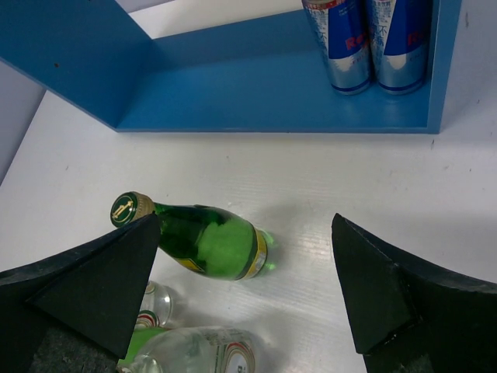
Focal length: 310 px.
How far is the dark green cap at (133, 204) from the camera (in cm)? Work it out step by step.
Physical size ≈ 2.8 cm
Edge pixels: (110, 215), (148, 198)
Size in the image = sqrt((148 - 110)^2 + (215 - 198)^2) = 42 px
Distance = focal length * physical size / size in the image = 310 * 2.8 / 42 = 20.7 cm
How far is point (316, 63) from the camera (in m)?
0.401
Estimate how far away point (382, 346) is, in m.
0.089
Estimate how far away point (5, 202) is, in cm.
64.9
